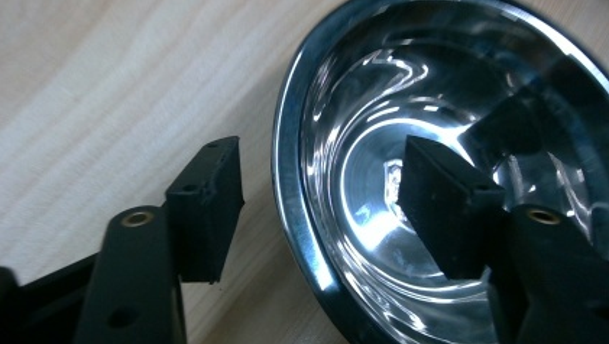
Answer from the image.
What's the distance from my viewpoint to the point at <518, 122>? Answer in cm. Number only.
14.3
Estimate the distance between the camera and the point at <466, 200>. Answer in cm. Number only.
7.5
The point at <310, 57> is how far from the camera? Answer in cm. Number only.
9.5
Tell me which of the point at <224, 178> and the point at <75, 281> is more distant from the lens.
point at <224, 178>
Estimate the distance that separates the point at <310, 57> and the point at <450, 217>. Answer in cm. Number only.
6.0
